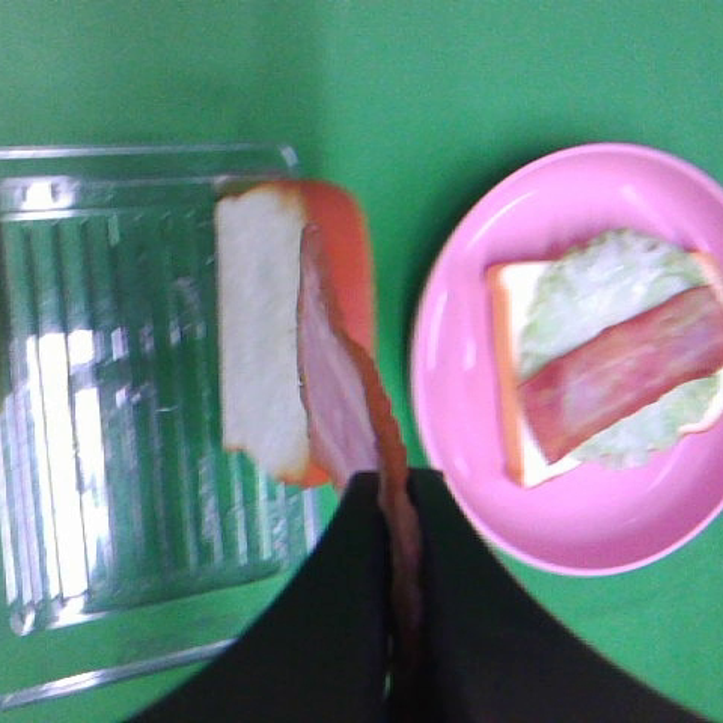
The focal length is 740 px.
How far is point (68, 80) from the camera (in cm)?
31.6
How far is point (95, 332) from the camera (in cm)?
32.4
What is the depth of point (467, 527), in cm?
9.7
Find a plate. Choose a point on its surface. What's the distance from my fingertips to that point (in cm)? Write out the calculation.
Where the fingertips would meet: at (391, 523), depth ≈ 12.1 cm
Plate: at (597, 520), depth ≈ 39.4 cm
Ahead = object depth − fingertip depth = 39.4 − 12.1 = 27.3 cm
Right of the fingertips ≈ 10.8 cm
Down from the fingertips ≈ 7.0 cm
Straight-line distance = √(ahead² + right² + down²) = √(27.3² + 10.8² + 7.0²) = 30.2 cm
